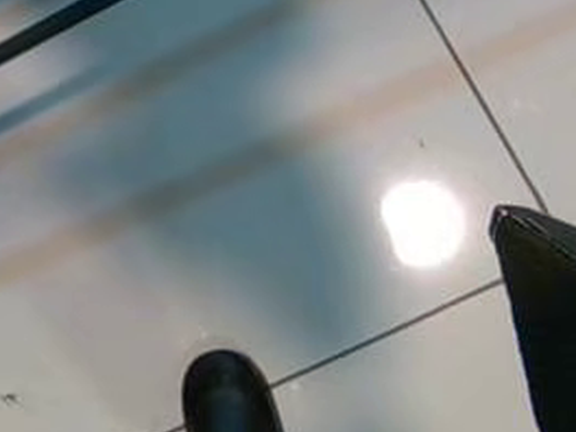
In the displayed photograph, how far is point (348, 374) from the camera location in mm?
658

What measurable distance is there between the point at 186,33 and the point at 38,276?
0.732 ft

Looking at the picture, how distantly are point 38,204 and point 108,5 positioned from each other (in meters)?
0.17

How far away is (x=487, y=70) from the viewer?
663 millimetres

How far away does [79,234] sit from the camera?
0.69 metres

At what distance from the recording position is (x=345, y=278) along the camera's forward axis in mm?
665

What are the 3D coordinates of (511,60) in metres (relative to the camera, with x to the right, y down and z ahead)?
(0.161, -0.115, 0.663)

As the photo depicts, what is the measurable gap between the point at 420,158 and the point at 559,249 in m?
0.57

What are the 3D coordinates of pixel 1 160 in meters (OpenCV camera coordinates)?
(-0.230, -0.044, 0.688)

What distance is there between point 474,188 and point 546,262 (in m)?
0.57

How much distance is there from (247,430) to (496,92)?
30.1cm

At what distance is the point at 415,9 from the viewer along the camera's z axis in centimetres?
67.0

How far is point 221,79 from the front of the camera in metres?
0.68

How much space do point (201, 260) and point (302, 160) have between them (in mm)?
107

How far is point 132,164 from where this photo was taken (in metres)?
0.68

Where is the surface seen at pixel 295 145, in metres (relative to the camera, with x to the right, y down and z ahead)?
(0.005, -0.054, 0.677)

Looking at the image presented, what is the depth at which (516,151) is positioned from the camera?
65.9 cm

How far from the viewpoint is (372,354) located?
25.88 inches
